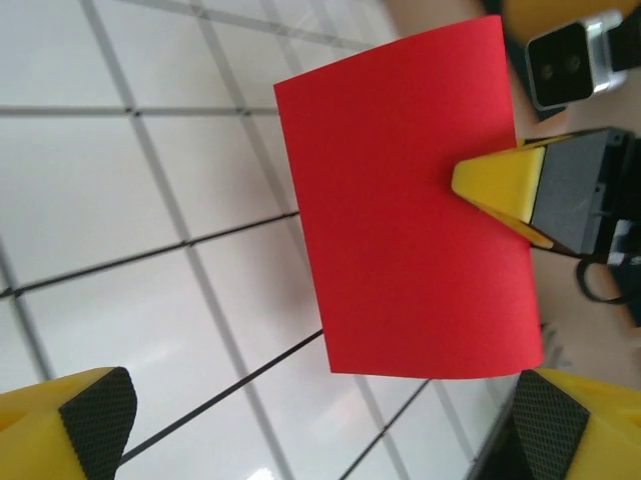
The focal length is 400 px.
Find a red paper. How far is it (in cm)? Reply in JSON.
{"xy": [424, 282], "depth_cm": 21.8}
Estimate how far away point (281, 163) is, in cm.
35.9
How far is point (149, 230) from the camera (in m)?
0.25
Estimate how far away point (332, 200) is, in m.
0.23
